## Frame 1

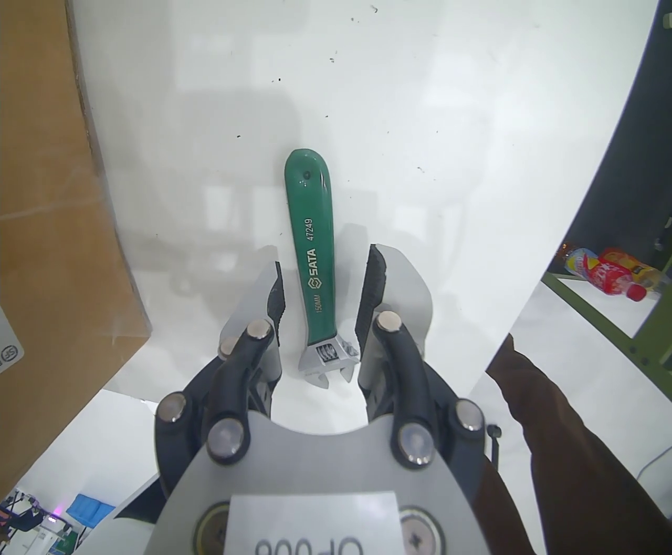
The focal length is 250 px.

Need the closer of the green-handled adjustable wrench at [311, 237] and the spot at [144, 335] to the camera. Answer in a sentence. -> The green-handled adjustable wrench at [311, 237] is closer.
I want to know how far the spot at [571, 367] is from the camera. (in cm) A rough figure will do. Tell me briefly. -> Looks like 92 centimetres.
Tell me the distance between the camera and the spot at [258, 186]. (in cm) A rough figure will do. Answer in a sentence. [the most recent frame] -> The spot at [258, 186] sits about 13 centimetres away.
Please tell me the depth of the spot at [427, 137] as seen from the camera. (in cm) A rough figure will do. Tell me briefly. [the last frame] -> 11 centimetres.
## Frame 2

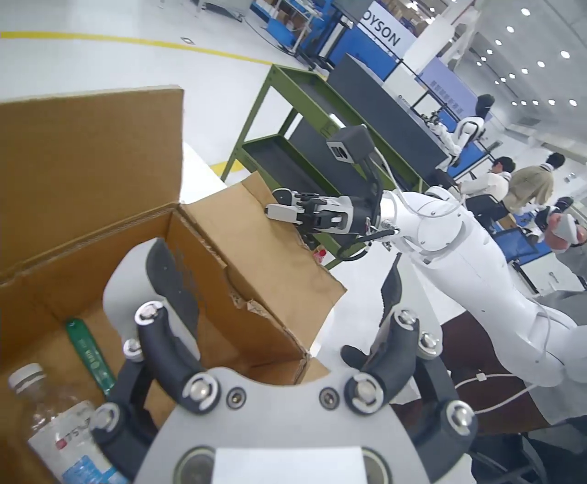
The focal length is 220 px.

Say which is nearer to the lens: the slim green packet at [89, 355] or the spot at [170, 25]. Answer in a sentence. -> The slim green packet at [89, 355] sits closer.
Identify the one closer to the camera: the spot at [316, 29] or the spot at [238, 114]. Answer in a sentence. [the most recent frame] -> That would be the spot at [238, 114].
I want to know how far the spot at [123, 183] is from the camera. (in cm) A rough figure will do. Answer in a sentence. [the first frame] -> It's roughly 14 centimetres from the lens.
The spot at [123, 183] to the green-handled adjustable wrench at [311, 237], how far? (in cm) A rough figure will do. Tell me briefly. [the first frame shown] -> approx 11 centimetres
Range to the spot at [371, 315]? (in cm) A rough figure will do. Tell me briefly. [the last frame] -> Approximately 152 centimetres.
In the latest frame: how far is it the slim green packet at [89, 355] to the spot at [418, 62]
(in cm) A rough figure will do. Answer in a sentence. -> The distance is about 642 centimetres.
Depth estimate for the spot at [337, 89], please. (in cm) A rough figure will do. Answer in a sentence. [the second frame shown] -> The spot at [337, 89] sits about 109 centimetres away.
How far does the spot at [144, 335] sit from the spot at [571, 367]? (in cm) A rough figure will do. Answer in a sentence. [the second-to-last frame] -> I'd say 138 centimetres.
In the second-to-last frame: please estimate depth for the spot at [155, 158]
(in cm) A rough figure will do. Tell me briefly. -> 13 centimetres or so.
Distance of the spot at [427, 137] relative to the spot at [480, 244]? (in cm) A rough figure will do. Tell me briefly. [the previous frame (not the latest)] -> Estimated: 6 centimetres.
